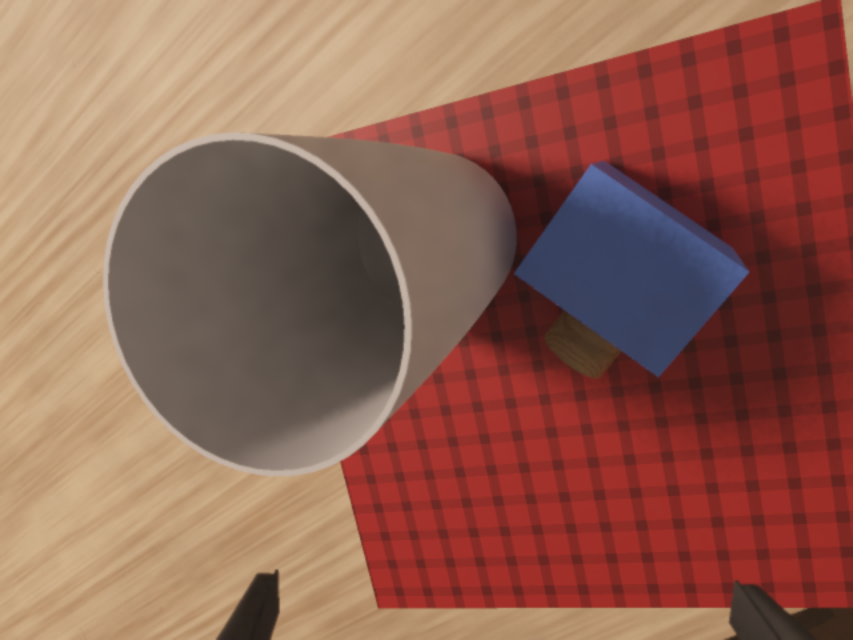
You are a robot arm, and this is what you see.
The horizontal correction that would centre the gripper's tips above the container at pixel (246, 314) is 0.083 metres.
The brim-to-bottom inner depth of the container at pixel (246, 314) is 0.154 metres.
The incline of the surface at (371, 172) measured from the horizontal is 90 deg.
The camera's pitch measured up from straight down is 23 deg.
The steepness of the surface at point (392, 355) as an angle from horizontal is 87 deg.
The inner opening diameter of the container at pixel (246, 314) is 0.085 metres.
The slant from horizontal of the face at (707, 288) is 0 deg.
